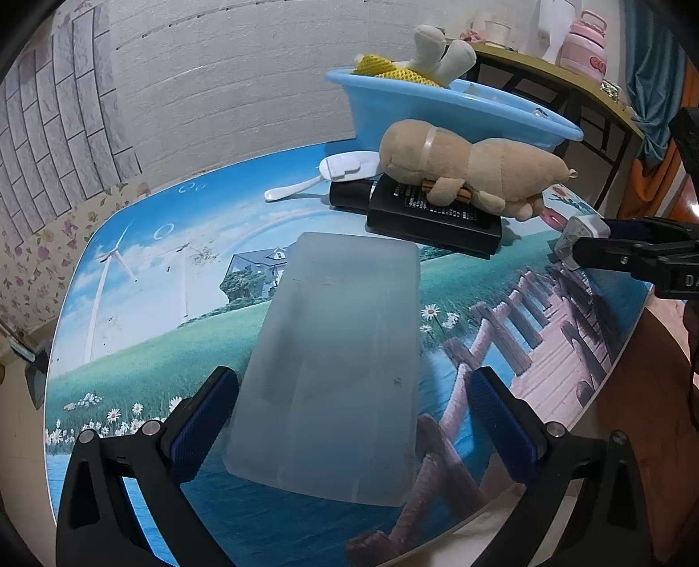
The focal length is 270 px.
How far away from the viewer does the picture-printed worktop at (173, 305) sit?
Approx. 14.2 cm.

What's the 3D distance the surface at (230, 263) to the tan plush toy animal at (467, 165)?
Approx. 15.6 cm.

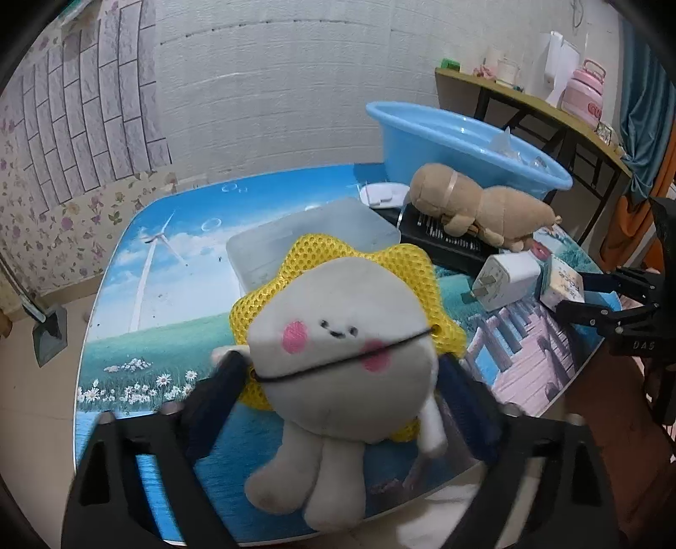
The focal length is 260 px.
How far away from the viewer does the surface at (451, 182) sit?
Approx. 16.7 cm.

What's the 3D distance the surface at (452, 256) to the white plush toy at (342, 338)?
Approx. 14.1 cm.

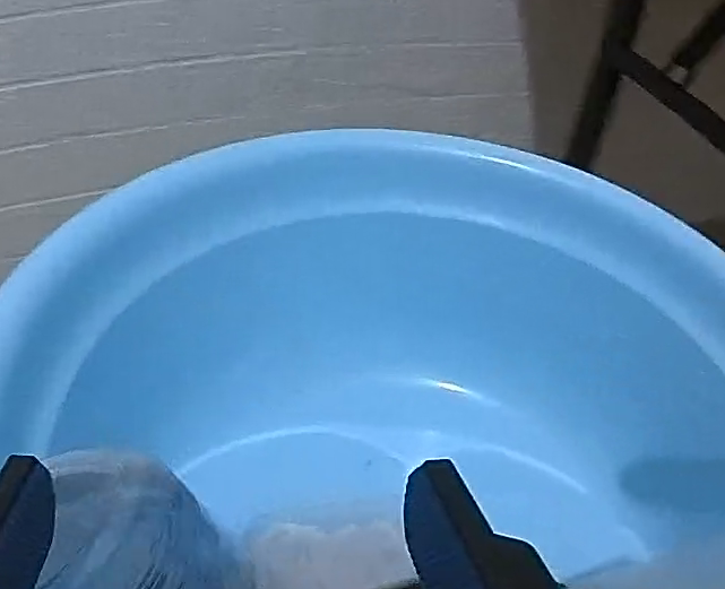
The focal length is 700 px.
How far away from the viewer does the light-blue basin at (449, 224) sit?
Approx. 26.1 cm.

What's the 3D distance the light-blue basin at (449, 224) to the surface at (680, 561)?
Approx. 14.9 cm.

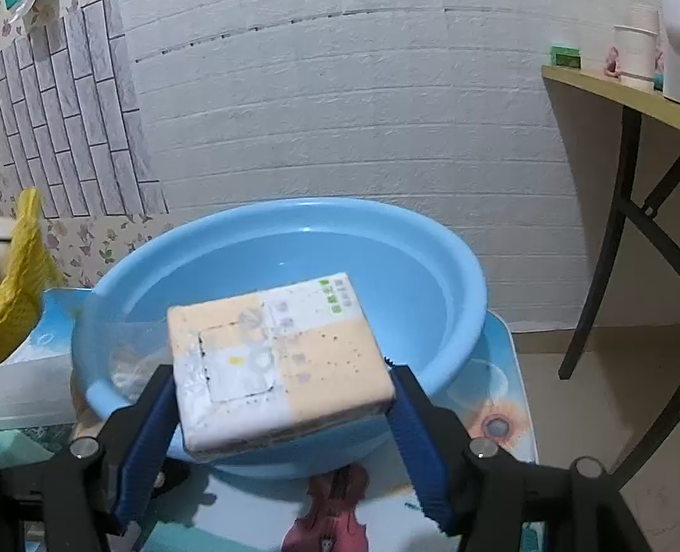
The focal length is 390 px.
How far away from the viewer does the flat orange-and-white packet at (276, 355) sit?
Approx. 10.9 cm.

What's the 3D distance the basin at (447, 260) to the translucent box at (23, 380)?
Approx. 34.9 cm.

